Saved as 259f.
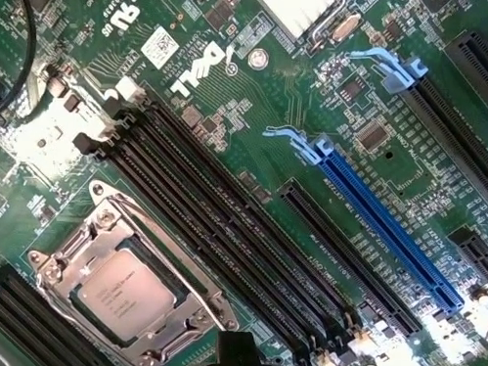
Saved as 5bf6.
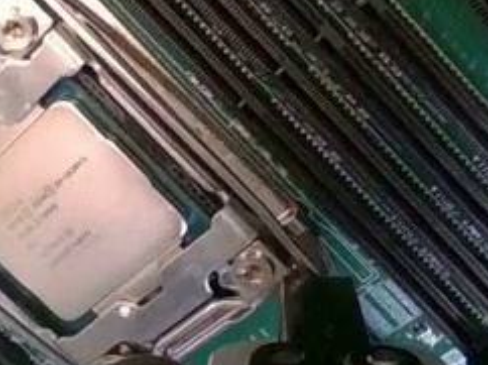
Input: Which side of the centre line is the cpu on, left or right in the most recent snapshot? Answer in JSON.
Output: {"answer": "left"}
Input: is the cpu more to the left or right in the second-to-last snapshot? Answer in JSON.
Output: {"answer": "left"}
